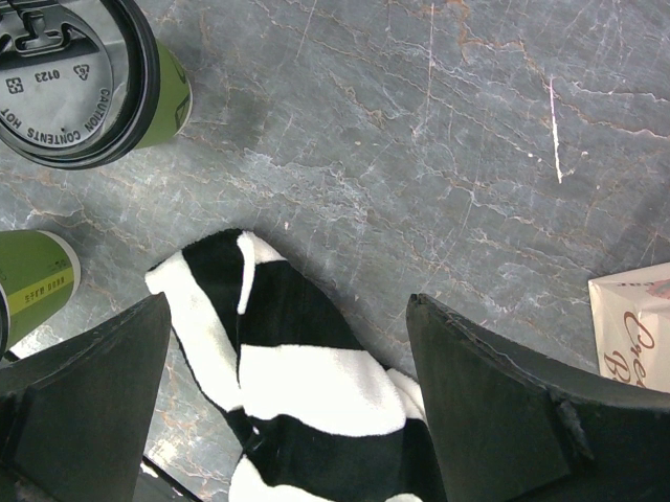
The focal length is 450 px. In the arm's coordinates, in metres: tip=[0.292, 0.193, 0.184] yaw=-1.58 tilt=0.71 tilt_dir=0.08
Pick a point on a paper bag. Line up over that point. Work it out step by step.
Paper bag: pixel (665, 305)
Spot straight below the gripper: (307, 232)
Gap right in the picture ≈ 0.204 m
Gap up in the picture ≈ -0.031 m
Picture right, in the arm's axes = (cos(yaw), sin(yaw)) = (cos(-1.58), sin(-1.58)) = (-0.009, -1.000)
Picture up, in the arm's axes = (-sin(yaw), cos(yaw)) = (1.000, -0.009)
Move = gap right × picture right + gap up × picture up = 0.204 × (-0.009, -1.000) + (-0.031) × (1.000, -0.009) = (-0.033, -0.204) m
Goal = tip + move = (0.292, 0.193) + (-0.033, -0.204) = (0.259, -0.011) m
Distance to move = √((-0.033)² + (-0.204)²) = 0.207 m
Already lined up (within 0.02 m)? 0.207 ≥ 0.02, so no
